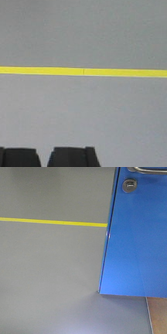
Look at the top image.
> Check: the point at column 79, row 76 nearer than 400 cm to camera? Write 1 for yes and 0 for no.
1
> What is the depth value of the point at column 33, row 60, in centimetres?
171.2 cm.
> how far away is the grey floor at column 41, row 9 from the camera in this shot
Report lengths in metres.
2.109 m.
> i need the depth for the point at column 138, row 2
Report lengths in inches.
85.0 in.
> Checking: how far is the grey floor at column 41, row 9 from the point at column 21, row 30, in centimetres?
24.4 cm.
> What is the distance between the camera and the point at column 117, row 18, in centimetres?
202.0 cm.
